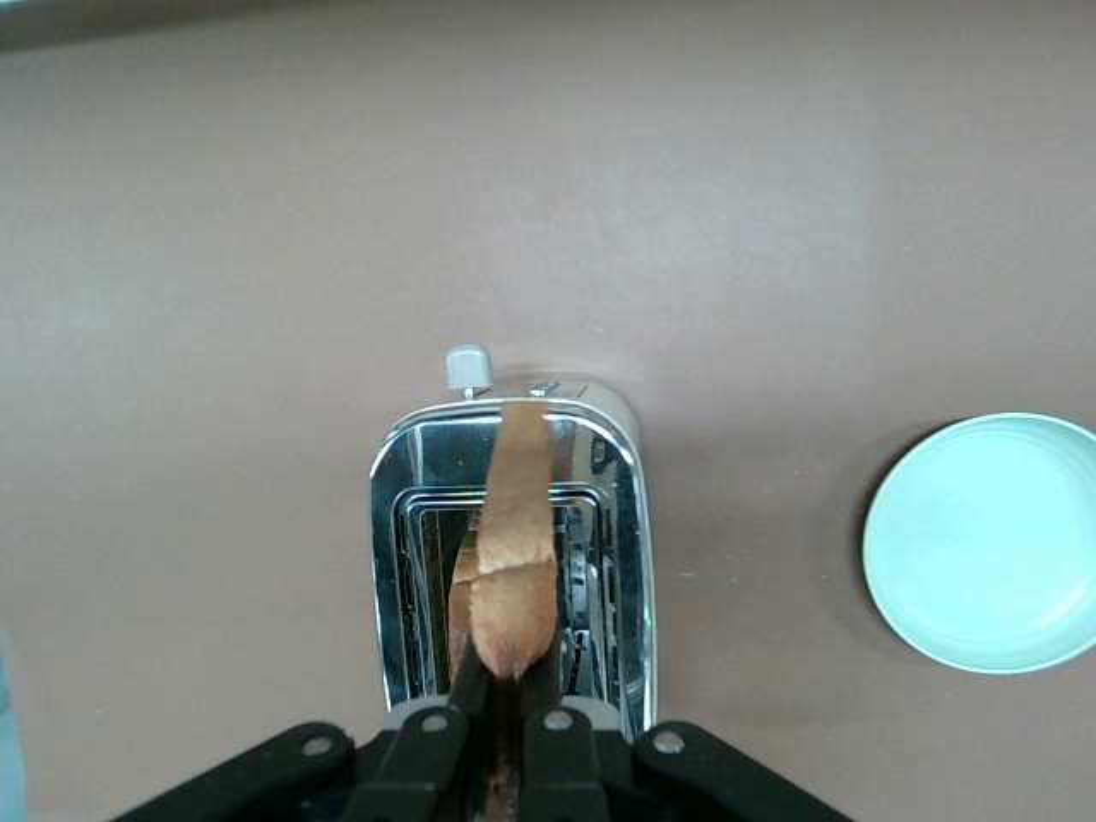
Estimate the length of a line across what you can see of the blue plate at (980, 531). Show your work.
Actual size ≈ 19.3 cm
Edges: (979, 418), (979, 670)
Size in the image = 670 - 418 = 252 px
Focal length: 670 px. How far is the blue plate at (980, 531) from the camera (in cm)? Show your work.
Depth = focal length * actual size / size in the image = 670 * 19.3 / 252 = 51.3 cm
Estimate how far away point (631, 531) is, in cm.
35.1
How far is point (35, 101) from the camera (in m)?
0.540
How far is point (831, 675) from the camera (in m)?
0.532
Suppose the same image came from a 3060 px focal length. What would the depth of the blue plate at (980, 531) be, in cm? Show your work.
Depth = focal length * actual size / size in the image = 3060 * 19.3 / 252 = 234.4 cm
